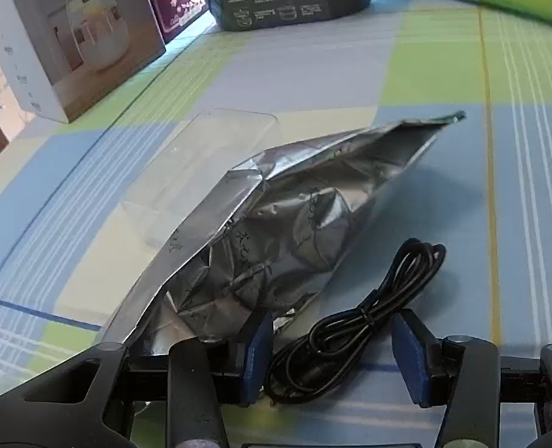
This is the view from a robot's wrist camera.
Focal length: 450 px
Depth estimate for the point at (178, 289), please. Use a full sentence. Answer: In this image, the depth of the point at (178, 289) is roughly 13.0 centimeters.
Distance of the point at (32, 326) from the lens? Use a full sentence. Answer: By my estimate, the point at (32, 326) is 22.3 centimeters from the camera.
How far does the camera sit from the point at (323, 266)? Use a full sentence. Answer: From the lens, the point at (323, 266) is about 17.5 centimeters away.
Identify whichever of the point at (236, 299) and the point at (173, 4) lies farther from the camera. Use a full sentence. Answer: Looking at the point at (236, 299) and the point at (173, 4), the one further back is the point at (173, 4).
The point at (174, 140) — depth? Use a full sentence. Answer: In camera coordinates, the point at (174, 140) has a depth of 31.2 centimeters.
